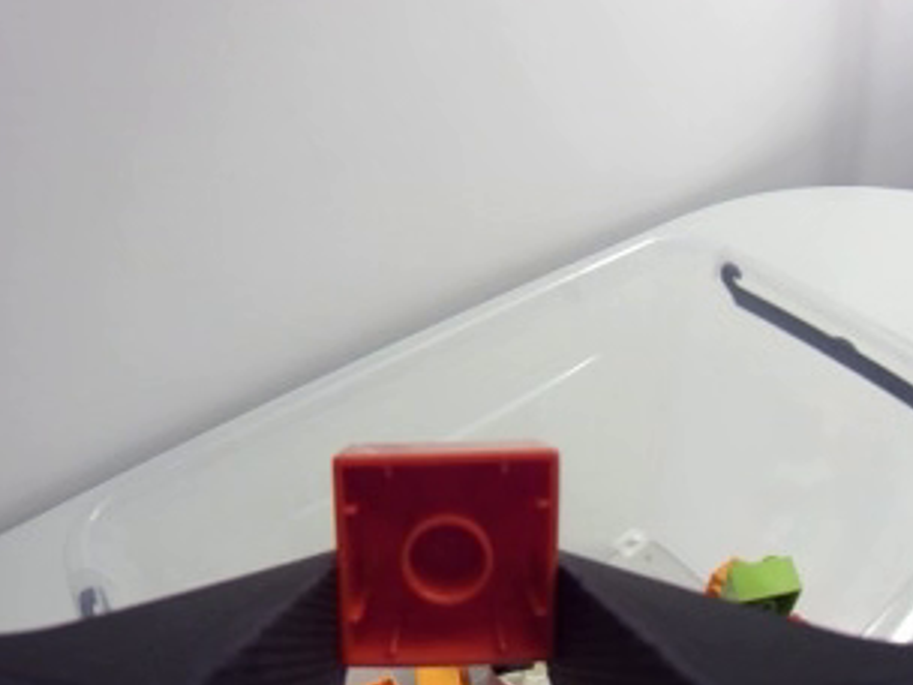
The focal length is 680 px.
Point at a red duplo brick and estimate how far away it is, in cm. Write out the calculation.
Location: (448, 548)
Edges: (336, 560), (555, 556)
Size in pixels = sqrt((555 - 336)**2 + (560 - 556)**2) = 219 px
Actual size ~ 3.2 cm
Depth = focal length * actual size / size in pixels = 680 * 3.2 / 219 = 9.9 cm
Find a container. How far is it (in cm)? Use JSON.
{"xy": [872, 413], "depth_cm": 23.1}
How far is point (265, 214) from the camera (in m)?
0.456
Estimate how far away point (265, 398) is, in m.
0.531
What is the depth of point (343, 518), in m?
0.093
